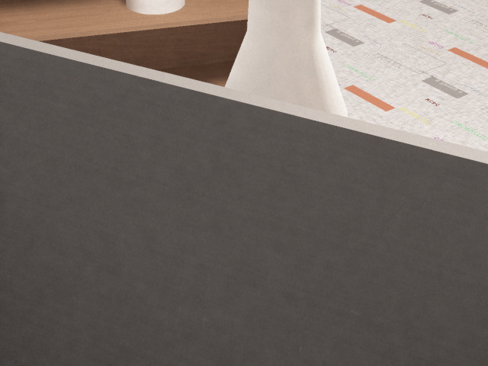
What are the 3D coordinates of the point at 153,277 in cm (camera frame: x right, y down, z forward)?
(-3.1, 3.2, 32.1)

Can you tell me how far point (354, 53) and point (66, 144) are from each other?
206.3 centimetres

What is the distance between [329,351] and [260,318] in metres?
0.025

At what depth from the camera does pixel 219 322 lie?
31.6 cm

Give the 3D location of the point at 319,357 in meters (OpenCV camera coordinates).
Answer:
(0.024, 0.055, 0.302)

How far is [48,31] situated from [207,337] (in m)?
1.061

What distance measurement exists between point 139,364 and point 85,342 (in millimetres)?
24

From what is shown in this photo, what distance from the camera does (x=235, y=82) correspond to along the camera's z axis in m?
0.415

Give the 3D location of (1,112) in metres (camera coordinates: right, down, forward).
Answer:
(-0.081, -0.024, 0.317)

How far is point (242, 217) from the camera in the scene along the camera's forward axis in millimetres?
289

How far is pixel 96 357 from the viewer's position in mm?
359

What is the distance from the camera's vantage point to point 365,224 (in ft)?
0.878

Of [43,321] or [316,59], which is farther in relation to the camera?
[316,59]

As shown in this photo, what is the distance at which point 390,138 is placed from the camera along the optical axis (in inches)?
9.85

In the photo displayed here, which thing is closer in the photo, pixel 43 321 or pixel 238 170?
pixel 238 170

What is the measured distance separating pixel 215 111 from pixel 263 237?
0.042 meters

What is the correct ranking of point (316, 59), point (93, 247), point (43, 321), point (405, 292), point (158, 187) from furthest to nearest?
point (316, 59)
point (43, 321)
point (93, 247)
point (158, 187)
point (405, 292)

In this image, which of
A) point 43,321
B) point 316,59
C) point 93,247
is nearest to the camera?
point 93,247

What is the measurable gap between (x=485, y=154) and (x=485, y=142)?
5.830 feet

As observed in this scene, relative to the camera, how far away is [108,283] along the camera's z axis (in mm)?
334

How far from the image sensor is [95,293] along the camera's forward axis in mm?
340

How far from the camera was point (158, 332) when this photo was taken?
0.334m

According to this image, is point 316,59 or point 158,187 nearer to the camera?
point 158,187
